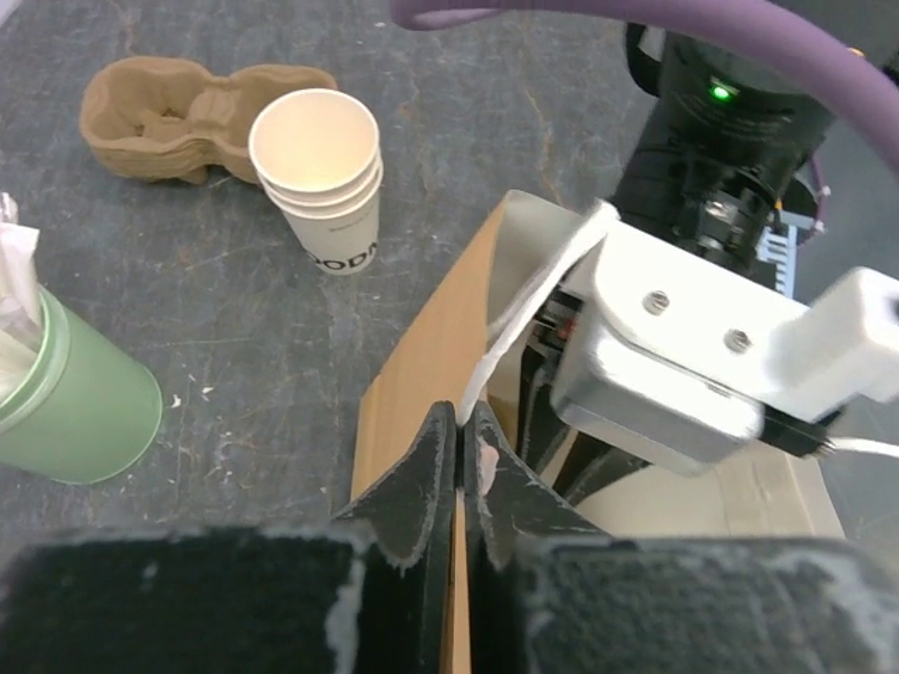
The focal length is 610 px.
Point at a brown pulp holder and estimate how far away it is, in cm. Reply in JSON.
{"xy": [167, 115], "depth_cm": 55.5}
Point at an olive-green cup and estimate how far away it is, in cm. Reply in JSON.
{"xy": [68, 428], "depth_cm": 38.3}
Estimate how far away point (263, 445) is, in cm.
47.8
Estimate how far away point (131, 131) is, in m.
0.535
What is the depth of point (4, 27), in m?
0.634
